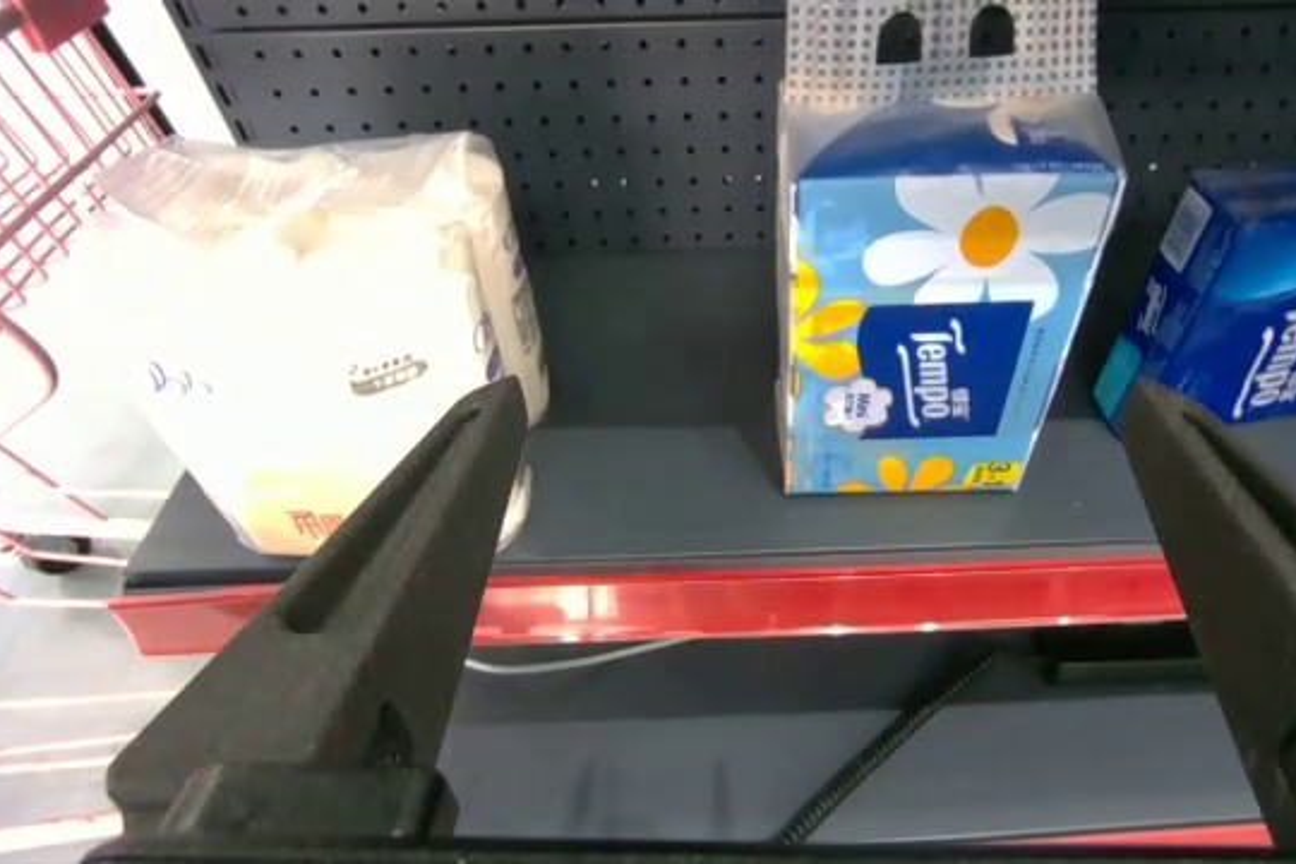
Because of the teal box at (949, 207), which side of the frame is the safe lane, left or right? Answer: left
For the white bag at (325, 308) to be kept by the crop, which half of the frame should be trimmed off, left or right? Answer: right
